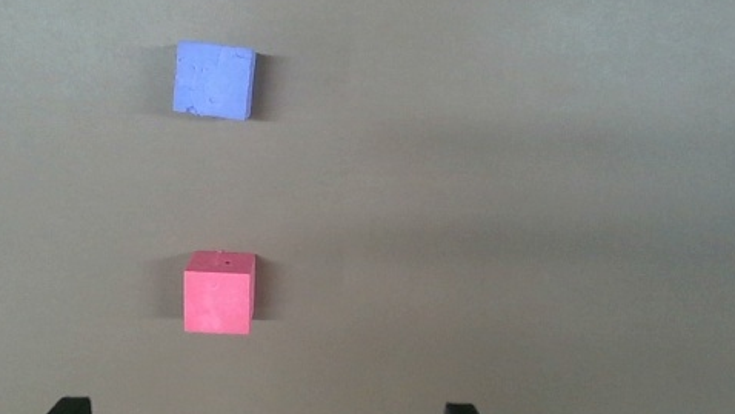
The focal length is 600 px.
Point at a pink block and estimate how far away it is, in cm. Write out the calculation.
Position in the image: (220, 294)
Opposite edges: (219, 251), (219, 333)
Apparent span = 333 − 251 = 82 px
Physical span ≈ 7.9 cm
Distance from the camera = focal length × physical span / apparent span = 600 × 7.9 / 82 = 57.8 cm
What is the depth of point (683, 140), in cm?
57.1
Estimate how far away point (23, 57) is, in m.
0.54
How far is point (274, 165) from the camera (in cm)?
57.0
